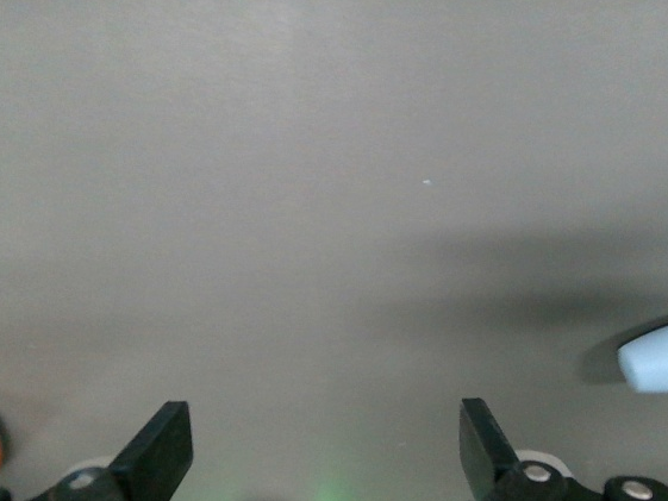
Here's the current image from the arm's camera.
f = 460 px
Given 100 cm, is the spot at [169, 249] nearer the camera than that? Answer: Yes
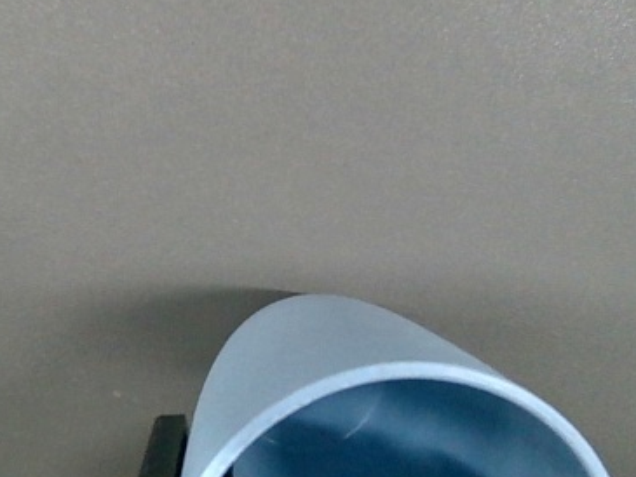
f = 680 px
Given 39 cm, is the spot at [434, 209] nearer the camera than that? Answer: Yes
